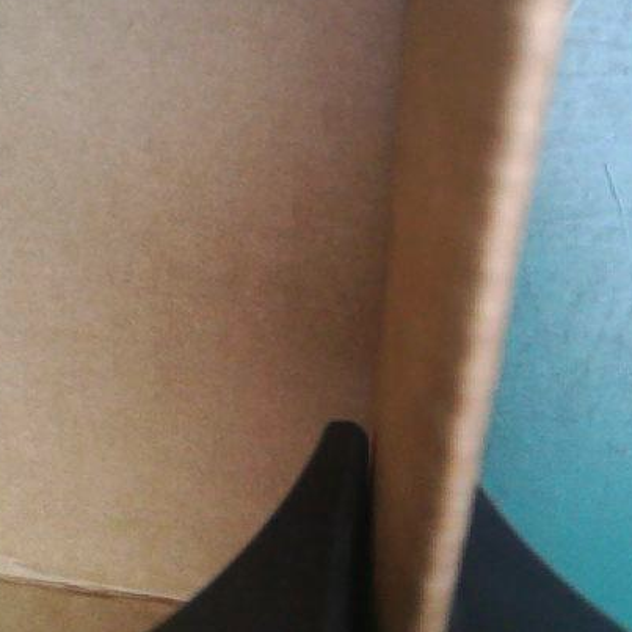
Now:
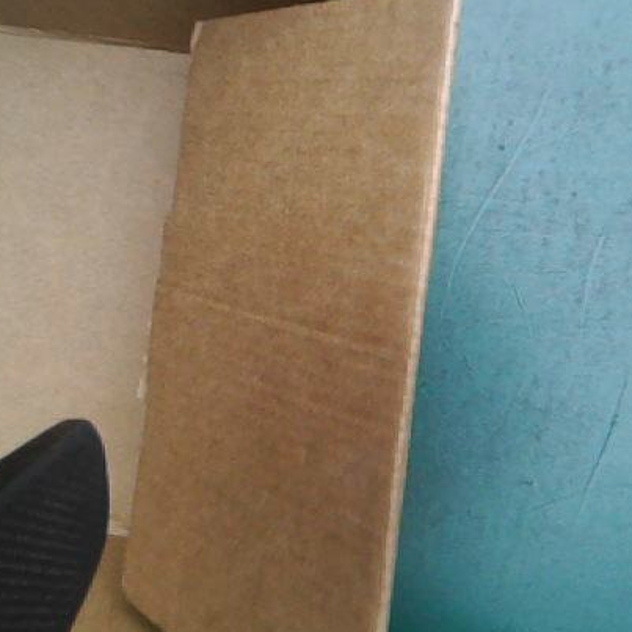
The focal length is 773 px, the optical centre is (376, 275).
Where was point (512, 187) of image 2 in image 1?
out of view
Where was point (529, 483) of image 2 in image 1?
[620, 452]
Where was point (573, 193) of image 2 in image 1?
out of view
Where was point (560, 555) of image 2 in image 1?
out of view
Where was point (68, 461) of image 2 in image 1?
on the gripper
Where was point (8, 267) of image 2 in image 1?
out of view
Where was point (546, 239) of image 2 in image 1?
out of view
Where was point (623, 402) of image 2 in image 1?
out of view
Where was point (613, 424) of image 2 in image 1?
out of view
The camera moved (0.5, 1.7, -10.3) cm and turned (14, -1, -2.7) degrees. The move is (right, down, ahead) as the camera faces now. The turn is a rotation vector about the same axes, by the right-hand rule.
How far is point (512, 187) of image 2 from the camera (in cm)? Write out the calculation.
Same point in image 1: out of view, so can't triangulate
Depth by eye ~ 27.9 cm
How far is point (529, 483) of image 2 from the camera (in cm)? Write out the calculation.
Same point in image 1: (620, 452)
Lens distortion: small
Corrected for the turn = (620, 452) rotated by (-14, 1, 2.7) degrees = (645, 682)
Disparity in y = 682 - 483 = 199 px
Pixels from centre = 682 - 275 = 407 px
Depth = (focal length * move down - pixels from centre * move ahead) / disparity = (773 * 1.7 - 407 * (-10.3)) / 199 = (1314.1 - (-4192.1)) / 199 = 5506.2 / 199 = 27.7 cm
